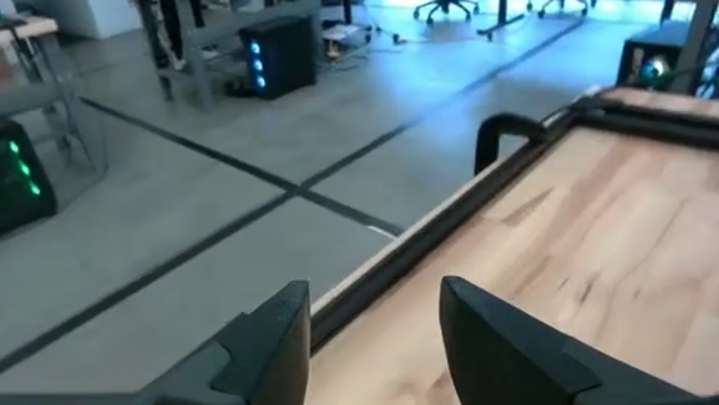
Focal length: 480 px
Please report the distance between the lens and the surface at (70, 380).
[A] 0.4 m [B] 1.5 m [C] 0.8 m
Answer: B
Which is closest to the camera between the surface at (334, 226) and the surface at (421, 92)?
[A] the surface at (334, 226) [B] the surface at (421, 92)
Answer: A
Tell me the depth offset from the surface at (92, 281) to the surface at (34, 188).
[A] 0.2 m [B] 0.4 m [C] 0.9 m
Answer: B
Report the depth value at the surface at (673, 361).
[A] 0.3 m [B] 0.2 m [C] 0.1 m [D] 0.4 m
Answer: D
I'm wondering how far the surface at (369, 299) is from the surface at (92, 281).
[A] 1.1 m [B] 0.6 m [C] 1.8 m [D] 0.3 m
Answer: C
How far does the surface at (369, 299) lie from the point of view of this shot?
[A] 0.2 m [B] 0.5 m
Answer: B
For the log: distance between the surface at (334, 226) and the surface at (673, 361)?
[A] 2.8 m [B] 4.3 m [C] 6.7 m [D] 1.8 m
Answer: D
